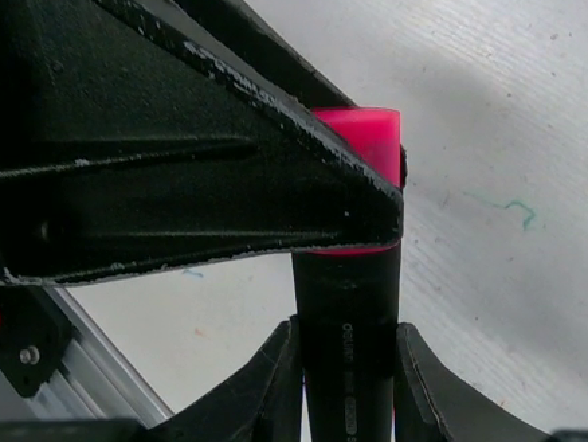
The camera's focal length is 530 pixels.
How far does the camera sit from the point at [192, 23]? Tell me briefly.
Depth: 0.100 m.

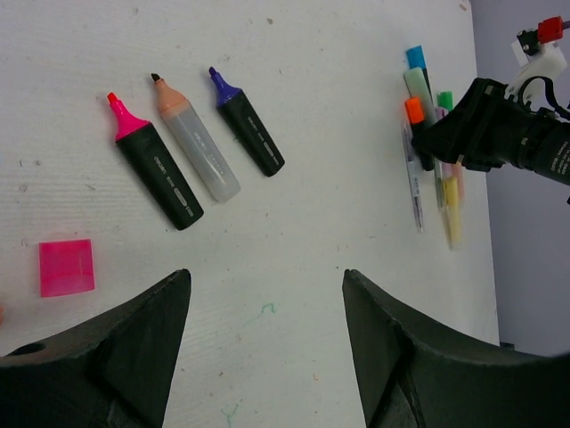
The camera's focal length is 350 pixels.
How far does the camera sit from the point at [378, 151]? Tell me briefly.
Depth: 0.431 m.

